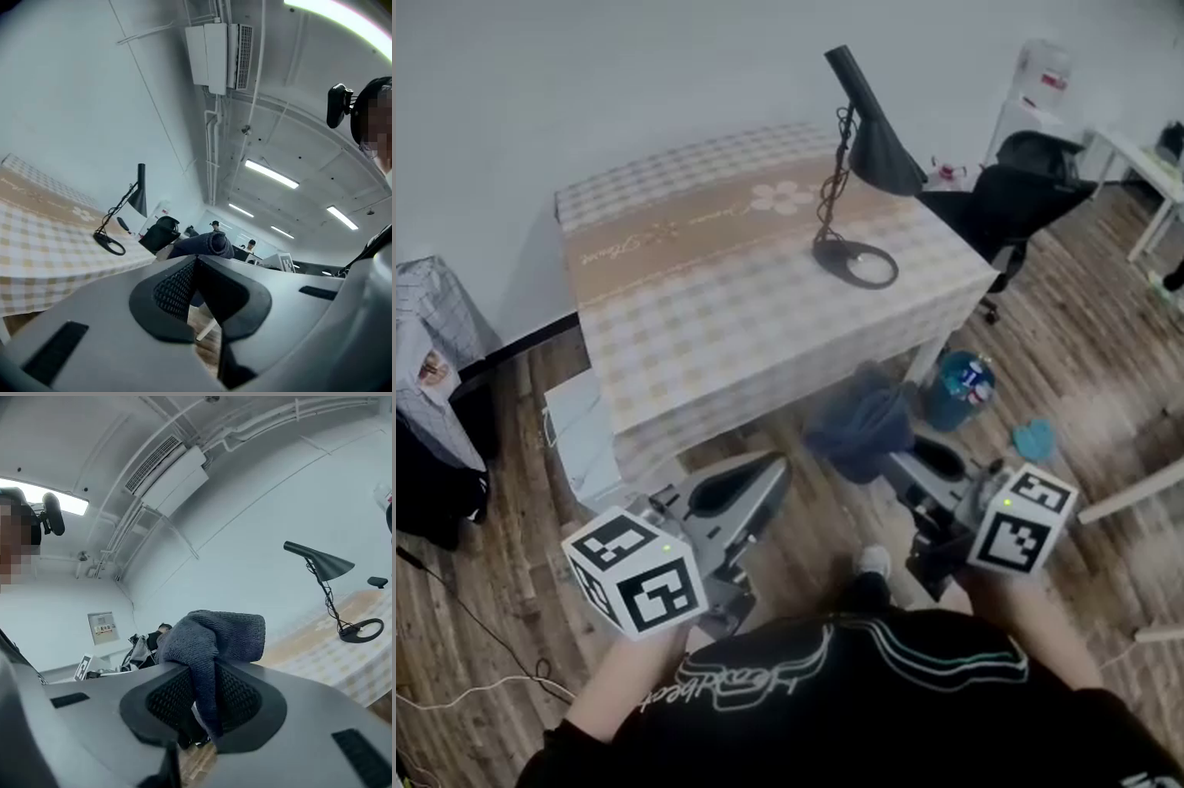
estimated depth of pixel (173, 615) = 2.0 m
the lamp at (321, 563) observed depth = 0.3 m
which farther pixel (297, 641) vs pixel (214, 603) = Pixel (214, 603)
